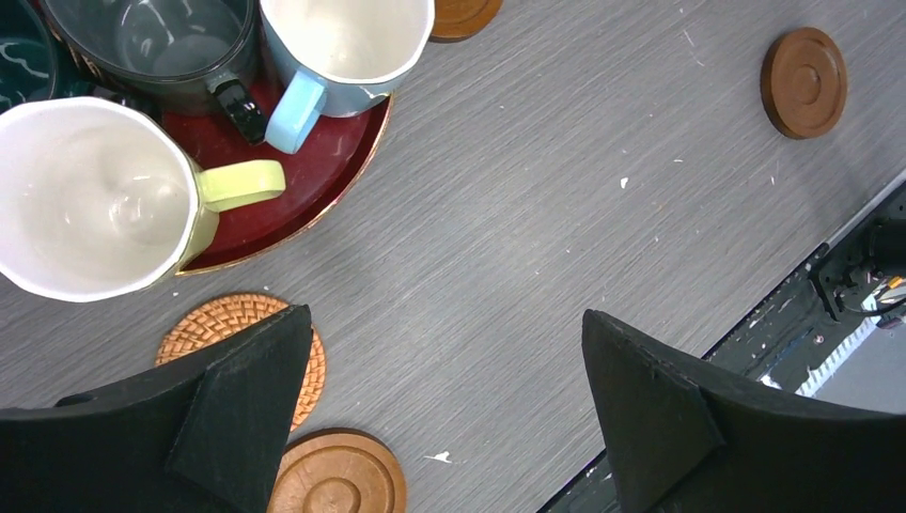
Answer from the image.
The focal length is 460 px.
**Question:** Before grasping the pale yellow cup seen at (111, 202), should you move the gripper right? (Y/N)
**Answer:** N

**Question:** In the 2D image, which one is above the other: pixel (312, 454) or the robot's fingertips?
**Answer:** the robot's fingertips

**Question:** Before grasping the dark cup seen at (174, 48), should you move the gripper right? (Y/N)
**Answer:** N

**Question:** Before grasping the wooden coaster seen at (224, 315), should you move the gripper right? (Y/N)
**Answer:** N

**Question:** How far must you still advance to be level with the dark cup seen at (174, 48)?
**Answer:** 20.6 cm

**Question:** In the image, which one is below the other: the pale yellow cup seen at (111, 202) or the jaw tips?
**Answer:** the jaw tips

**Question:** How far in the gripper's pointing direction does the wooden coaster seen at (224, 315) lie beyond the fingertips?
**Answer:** 8.7 cm

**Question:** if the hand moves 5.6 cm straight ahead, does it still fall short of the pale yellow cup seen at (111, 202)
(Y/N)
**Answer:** Y

